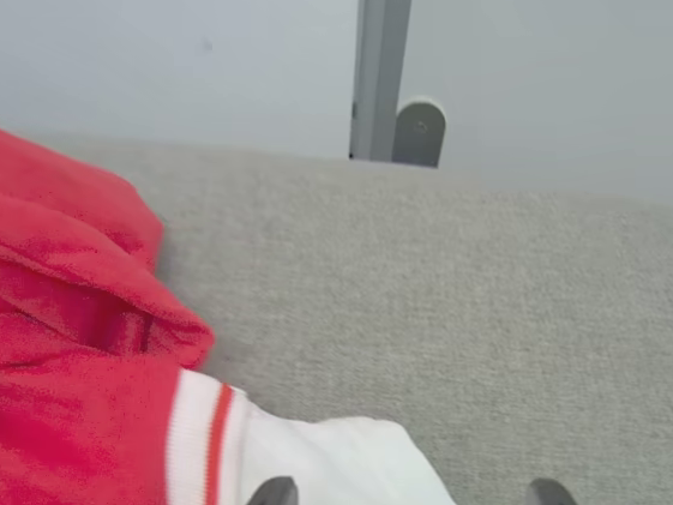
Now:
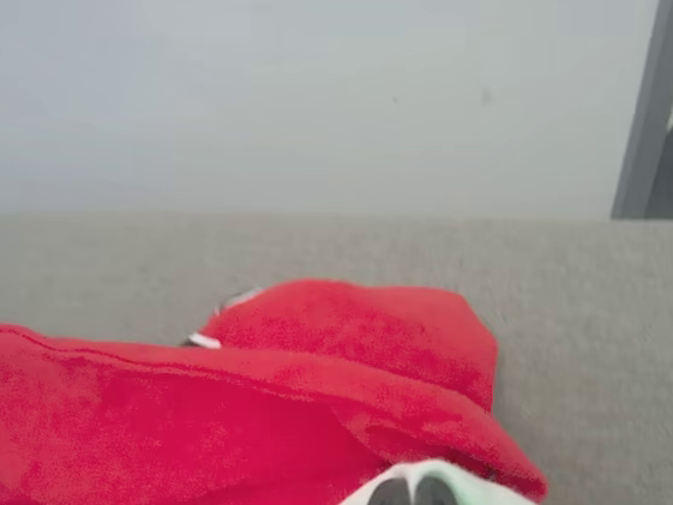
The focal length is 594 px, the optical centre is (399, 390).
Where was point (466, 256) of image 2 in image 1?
[153, 164]
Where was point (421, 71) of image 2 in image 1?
[140, 12]
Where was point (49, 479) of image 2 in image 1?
out of view
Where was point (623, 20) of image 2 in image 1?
out of view
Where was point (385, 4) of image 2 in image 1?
out of view
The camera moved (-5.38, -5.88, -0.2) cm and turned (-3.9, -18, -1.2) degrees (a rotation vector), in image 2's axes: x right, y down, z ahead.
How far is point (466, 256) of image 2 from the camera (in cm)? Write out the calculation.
Same point in image 1: (153, 164)
Lens distortion: small
Corrected for the turn = (153, 164) rotated by (3.9, 18, 1.2) degrees = (353, 132)
Disparity in y = 132 - 256 = -124 px
Pixels from centre = 132 - 390 = -258 px
Depth = (focal length * move down - pixels from centre * move ahead) / disparity = (594 * (-5.88) - (-258) * (-0.2)) / (-124) = (-3492.72 - 51.6) / (-124) = -3544.32 / (-124) = 28.6 cm
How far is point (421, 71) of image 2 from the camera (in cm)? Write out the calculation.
Same point in image 1: (140, 12)
Lens distortion: too large to triangulate
Depth ≈ 38.5 cm
